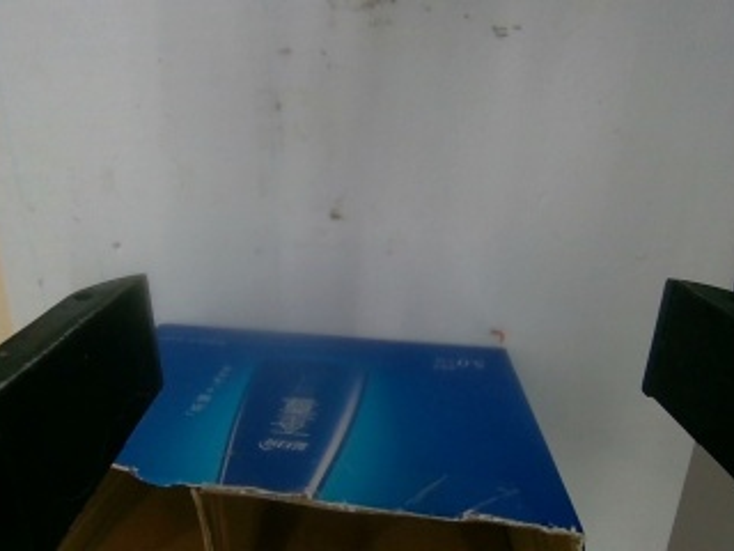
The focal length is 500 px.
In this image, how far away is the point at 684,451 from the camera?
0.358 metres

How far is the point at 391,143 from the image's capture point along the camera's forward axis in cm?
30.7

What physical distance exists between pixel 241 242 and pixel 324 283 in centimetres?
6.2

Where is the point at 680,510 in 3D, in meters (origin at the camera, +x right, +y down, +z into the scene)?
(0.234, 0.176, 0.376)

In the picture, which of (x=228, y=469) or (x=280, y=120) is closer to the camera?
(x=228, y=469)

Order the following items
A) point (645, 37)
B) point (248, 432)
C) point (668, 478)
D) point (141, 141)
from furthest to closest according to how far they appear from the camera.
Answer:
point (668, 478)
point (141, 141)
point (645, 37)
point (248, 432)

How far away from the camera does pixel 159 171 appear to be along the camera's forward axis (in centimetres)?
32.1

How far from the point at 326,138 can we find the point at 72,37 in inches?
6.67

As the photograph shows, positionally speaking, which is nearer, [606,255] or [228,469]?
[228,469]

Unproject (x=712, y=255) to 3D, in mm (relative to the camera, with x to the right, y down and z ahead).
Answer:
(215, -12, 316)

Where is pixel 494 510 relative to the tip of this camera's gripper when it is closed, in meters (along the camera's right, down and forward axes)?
(0.043, 0.084, 0.080)

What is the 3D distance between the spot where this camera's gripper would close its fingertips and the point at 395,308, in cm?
22.6

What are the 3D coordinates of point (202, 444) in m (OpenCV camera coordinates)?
(-0.074, 0.076, 0.222)

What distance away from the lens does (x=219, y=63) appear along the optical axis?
29.9 centimetres

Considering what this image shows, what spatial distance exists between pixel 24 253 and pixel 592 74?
39.1cm

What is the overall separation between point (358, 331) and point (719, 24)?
275 millimetres

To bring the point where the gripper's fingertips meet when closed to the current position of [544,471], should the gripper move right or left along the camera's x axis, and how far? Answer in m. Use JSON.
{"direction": "right", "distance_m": 0.072}

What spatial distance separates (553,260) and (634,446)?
0.505ft

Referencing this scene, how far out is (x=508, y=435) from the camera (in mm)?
243

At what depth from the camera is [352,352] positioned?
0.323m

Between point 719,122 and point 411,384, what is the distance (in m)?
0.234

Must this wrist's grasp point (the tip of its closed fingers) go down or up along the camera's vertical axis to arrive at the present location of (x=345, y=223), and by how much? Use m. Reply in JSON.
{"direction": "up", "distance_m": 0.041}

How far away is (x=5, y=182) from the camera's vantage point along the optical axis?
0.330 metres

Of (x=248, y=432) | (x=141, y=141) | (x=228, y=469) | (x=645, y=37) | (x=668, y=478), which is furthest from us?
(x=668, y=478)

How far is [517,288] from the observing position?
32.9 centimetres

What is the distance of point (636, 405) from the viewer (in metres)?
0.349

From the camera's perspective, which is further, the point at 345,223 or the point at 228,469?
the point at 345,223
